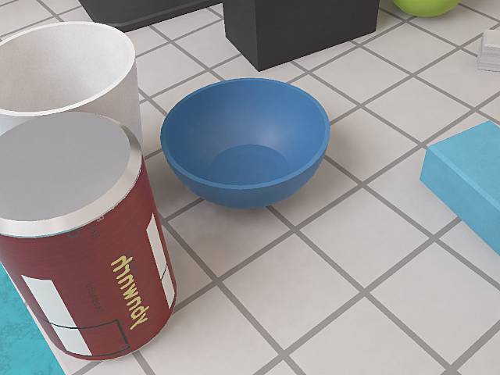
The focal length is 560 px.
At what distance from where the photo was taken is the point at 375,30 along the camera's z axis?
1.605ft

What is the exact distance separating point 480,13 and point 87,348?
1.437ft

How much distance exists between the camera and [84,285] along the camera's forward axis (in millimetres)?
238

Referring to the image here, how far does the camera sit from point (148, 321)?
0.918 feet

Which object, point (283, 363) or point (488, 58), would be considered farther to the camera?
point (488, 58)

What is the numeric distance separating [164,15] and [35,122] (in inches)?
11.72

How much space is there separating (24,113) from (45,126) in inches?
0.96

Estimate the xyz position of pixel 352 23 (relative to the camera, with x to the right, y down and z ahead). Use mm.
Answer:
(87, -138, 472)

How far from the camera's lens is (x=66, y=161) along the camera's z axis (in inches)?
9.19

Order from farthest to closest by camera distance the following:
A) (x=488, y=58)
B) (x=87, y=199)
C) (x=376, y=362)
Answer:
(x=488, y=58)
(x=376, y=362)
(x=87, y=199)

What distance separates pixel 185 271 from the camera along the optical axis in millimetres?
326

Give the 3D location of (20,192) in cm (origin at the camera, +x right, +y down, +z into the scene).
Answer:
(-9.1, 0.2, 22.2)

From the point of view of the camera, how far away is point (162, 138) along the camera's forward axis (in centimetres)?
34.2

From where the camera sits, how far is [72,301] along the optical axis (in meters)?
0.244

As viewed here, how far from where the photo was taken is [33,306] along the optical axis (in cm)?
26.0

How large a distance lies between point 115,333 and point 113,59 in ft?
0.518

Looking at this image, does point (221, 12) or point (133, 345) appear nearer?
point (133, 345)
